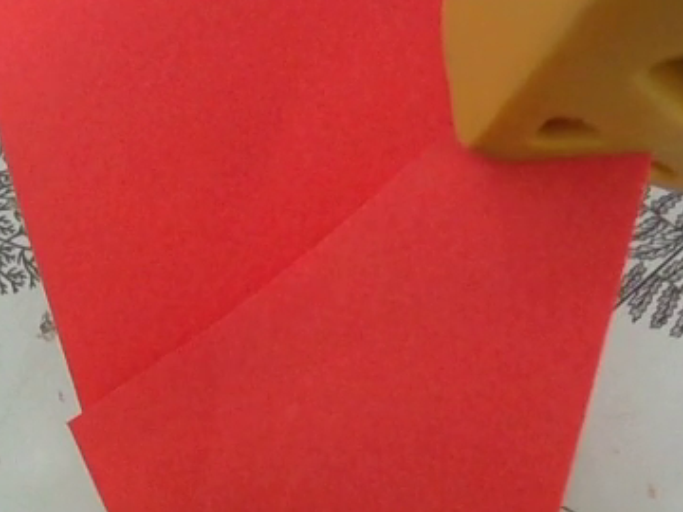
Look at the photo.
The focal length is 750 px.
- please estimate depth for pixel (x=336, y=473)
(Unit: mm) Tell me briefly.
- Estimated at 84 millimeters.
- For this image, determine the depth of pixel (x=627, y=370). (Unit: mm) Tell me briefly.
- 118 millimeters.
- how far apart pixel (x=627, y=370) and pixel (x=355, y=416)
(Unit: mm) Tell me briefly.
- Somewhere around 56 millimeters.
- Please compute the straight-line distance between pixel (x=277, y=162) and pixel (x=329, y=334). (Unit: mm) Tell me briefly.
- Around 35 millimeters.
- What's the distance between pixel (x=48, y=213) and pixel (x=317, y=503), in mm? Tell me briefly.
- They're about 75 millimeters apart.
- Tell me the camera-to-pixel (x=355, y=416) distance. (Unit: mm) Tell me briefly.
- I'd say 82 millimeters.
